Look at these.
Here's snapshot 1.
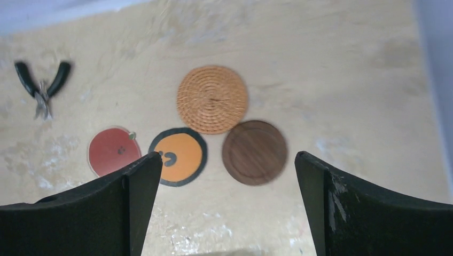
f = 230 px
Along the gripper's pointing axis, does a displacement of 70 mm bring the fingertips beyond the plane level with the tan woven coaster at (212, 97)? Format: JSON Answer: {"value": false}
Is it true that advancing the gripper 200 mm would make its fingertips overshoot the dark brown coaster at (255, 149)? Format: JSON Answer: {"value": true}
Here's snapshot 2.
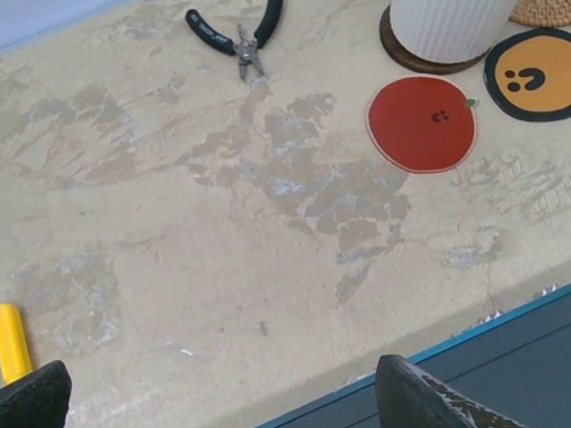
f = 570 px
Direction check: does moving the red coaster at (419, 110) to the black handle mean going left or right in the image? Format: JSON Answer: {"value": "left"}
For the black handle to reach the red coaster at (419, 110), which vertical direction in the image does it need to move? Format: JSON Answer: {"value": "down"}
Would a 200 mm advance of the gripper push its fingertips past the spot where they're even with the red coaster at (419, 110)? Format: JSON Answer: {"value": false}
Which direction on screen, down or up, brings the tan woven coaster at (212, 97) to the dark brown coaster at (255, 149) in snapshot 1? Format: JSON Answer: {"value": "down"}
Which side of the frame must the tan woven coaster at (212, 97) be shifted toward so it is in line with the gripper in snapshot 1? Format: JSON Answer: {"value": "right"}
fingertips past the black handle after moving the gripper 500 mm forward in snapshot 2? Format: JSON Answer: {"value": true}
